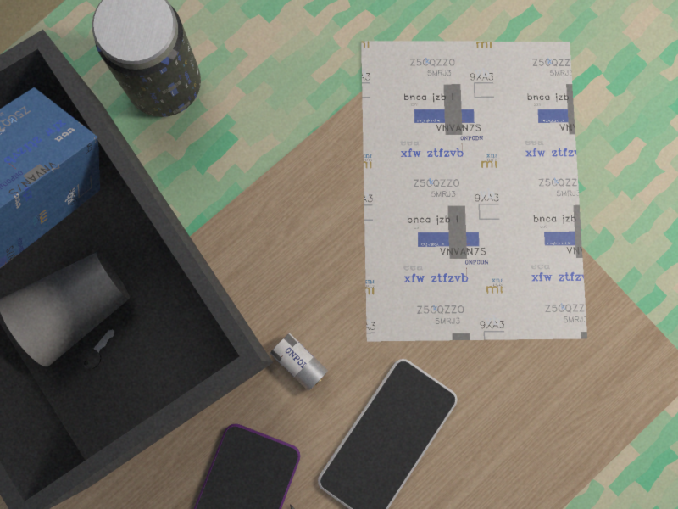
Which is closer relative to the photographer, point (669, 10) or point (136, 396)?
point (136, 396)

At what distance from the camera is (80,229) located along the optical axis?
736 millimetres

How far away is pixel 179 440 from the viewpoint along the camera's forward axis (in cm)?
71.4

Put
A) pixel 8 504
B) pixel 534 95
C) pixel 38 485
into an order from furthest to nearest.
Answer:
pixel 534 95, pixel 38 485, pixel 8 504

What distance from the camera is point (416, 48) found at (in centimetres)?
77.7

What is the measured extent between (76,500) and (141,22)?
0.42 metres

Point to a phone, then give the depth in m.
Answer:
[387, 439], 0.713 m

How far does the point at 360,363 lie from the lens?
2.395 ft

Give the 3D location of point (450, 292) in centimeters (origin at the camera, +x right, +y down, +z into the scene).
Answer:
(10.6, 3.6, 74.3)

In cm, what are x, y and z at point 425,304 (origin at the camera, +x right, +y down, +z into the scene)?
(8.2, 4.7, 74.0)

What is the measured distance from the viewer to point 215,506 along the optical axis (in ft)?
2.29

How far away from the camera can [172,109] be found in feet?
2.42

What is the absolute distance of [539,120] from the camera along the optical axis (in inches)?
30.34

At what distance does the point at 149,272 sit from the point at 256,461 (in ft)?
0.66

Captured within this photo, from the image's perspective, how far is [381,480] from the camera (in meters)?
0.71

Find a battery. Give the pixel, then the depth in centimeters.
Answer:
(298, 361), 70.3 centimeters

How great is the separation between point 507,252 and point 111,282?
36.7cm

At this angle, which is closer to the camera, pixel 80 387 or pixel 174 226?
pixel 174 226

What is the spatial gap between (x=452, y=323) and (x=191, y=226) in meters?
0.26
